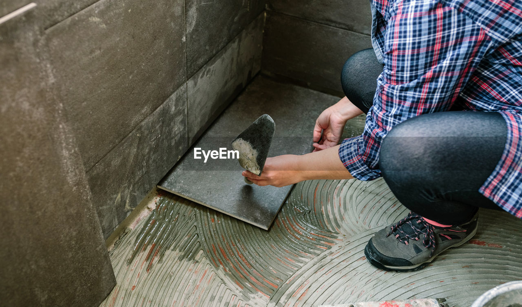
The straight-line distance between the shirt cuff near (356, 160) and the hiking shoe near (414, 243) is 0.9 ft.
In the real world, the longest dimension of the hiking shoe is about 0.9 ft.
The estimated depth of the shirt cuff from the camera is 4.0 ft.
The camera sees the hiking shoe at a depth of 4.4 ft.
The rubber shoe sole sits 4.5 ft from the camera.
